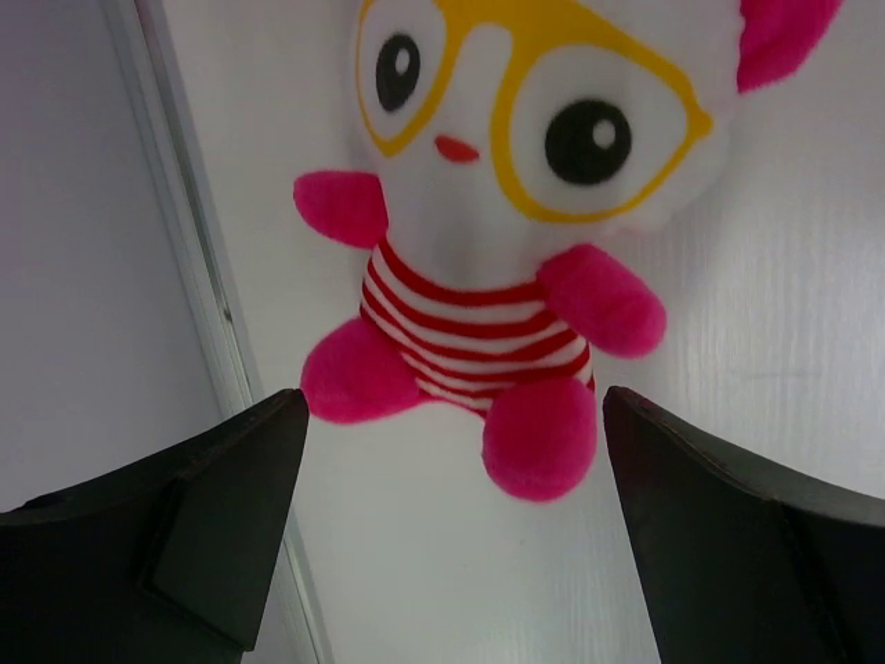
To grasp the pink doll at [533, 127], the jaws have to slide right.
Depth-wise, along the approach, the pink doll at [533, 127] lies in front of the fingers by 33 millimetres.
